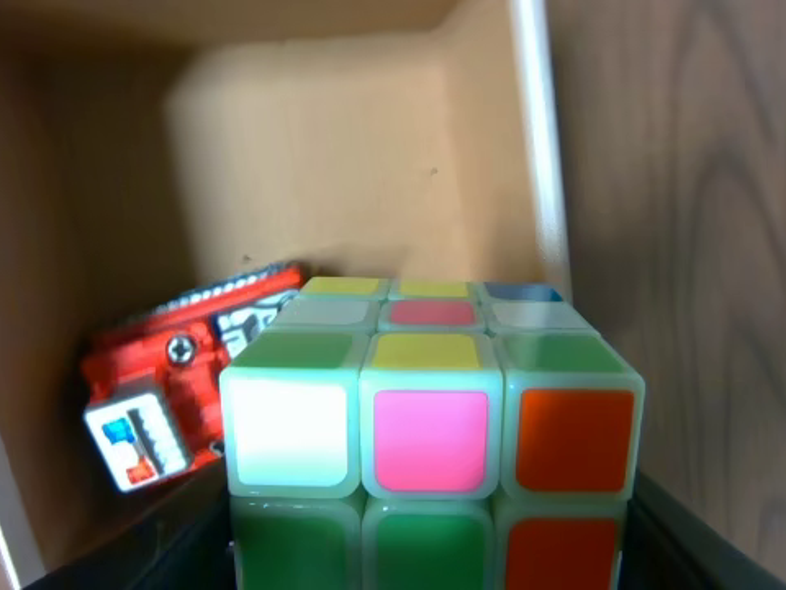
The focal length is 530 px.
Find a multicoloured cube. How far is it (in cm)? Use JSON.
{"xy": [559, 538], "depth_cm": 7.4}
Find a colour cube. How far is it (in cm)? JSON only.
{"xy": [424, 538], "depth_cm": 7.4}
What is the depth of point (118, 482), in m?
0.17
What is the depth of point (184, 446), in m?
0.17
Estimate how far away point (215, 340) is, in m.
0.19
